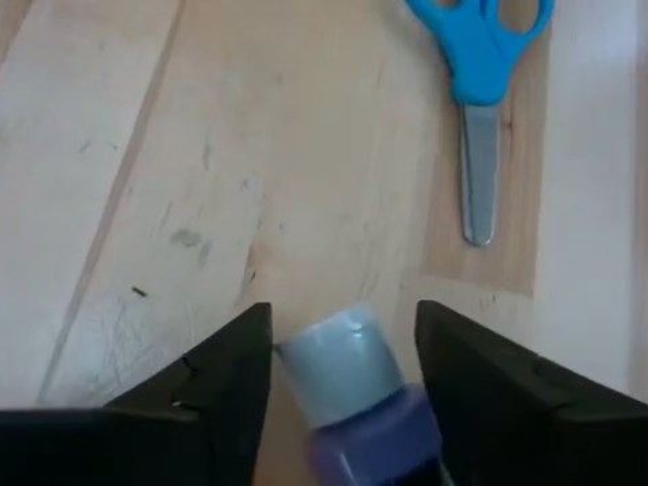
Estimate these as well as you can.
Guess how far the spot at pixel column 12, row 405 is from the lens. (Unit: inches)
Around 4.3 in
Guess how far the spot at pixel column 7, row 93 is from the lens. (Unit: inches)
Around 5.1 in
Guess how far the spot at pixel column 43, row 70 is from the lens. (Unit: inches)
Around 5.2 in
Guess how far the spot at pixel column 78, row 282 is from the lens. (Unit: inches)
Around 4.7 in
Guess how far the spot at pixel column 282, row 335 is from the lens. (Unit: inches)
Around 4.9 in
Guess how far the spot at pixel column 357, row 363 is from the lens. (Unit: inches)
Around 3.9 in
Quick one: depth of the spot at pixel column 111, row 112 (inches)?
Around 5.3 in
